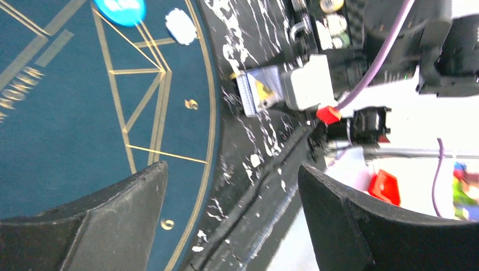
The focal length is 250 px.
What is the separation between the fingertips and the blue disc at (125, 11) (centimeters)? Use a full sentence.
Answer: Distance from the claw tips to the blue disc at (125, 11) is estimated at 20.7 cm.
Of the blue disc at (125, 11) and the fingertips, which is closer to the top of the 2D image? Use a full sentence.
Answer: The blue disc at (125, 11) is closer to the top edge than the fingertips.
